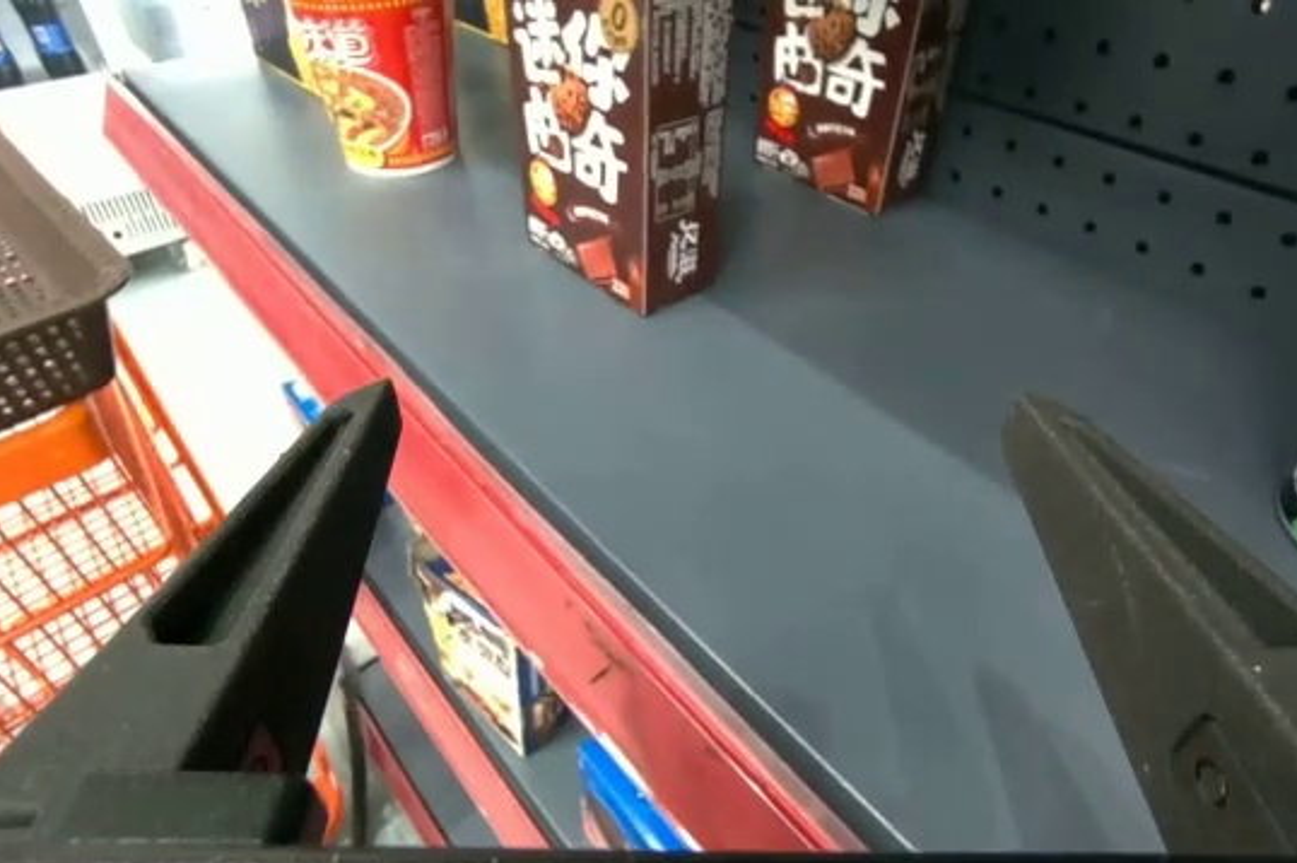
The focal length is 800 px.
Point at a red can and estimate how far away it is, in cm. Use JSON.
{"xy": [377, 49], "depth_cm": 41.3}
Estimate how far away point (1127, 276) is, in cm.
39.3
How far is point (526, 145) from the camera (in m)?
0.38
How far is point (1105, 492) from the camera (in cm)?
9.9
